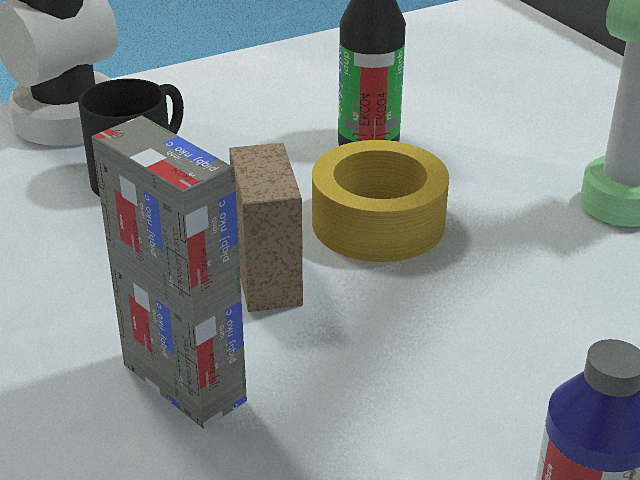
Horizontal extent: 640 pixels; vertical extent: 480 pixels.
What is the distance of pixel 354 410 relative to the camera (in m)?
0.68

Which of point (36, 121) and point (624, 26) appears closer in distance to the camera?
point (624, 26)

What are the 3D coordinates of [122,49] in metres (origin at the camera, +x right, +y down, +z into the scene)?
(-0.490, -0.472, 2.563)

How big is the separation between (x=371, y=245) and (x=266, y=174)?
11.6 centimetres

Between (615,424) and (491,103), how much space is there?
56.1 centimetres

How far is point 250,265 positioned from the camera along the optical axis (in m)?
0.74

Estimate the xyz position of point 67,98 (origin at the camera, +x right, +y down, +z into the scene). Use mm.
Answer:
(-234, -131, 959)

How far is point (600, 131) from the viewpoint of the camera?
99.4 cm

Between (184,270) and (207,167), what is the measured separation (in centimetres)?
6.2

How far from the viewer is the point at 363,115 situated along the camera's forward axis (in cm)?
92.8

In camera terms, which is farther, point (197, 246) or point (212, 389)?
point (212, 389)

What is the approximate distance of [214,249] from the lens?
602mm

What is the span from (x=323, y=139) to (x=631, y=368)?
0.51 metres

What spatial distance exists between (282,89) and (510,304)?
398 mm

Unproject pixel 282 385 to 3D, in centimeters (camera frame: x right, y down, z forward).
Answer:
(-2.5, 9.9, 70.3)

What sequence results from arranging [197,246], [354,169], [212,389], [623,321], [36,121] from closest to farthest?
[197,246] → [212,389] → [623,321] → [354,169] → [36,121]

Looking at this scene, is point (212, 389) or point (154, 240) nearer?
point (154, 240)

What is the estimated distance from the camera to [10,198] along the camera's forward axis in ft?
2.93

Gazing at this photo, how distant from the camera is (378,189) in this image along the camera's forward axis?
35.04 inches

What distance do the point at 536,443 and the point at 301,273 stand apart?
208 millimetres

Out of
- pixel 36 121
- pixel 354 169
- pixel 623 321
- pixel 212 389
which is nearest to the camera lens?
pixel 212 389

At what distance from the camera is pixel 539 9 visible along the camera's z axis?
4.049 feet

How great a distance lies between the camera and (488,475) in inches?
25.08
